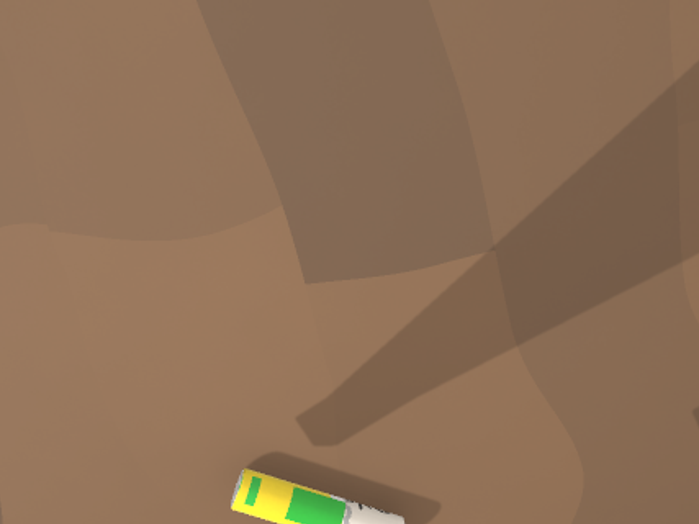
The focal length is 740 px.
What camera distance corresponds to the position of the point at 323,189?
0.162m

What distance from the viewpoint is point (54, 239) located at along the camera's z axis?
0.546 feet

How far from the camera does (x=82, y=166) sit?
160mm

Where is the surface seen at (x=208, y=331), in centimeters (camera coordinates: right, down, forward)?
(-3.3, 1.7, 17.4)

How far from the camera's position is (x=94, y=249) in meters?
0.167

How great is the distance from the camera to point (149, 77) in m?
0.154

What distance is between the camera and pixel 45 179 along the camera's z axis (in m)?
0.161

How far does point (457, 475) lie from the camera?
188 mm

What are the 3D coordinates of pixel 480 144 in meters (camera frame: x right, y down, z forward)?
(0.028, -0.025, 0.158)

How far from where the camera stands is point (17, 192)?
0.533ft

